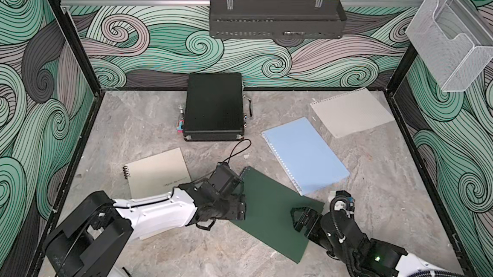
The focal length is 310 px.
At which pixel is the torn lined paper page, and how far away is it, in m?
(348, 113), 1.165 m
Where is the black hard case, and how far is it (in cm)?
(215, 101), 114.1 cm
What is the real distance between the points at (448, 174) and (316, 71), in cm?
55.6
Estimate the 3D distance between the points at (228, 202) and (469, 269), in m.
0.685
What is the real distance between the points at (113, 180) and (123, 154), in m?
0.101
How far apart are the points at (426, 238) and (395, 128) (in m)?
0.391
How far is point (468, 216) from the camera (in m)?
0.883
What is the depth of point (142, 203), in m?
0.523
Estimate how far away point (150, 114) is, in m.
1.163
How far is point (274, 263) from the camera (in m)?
0.820
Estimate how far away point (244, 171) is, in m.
0.995
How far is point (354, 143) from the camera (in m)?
1.072
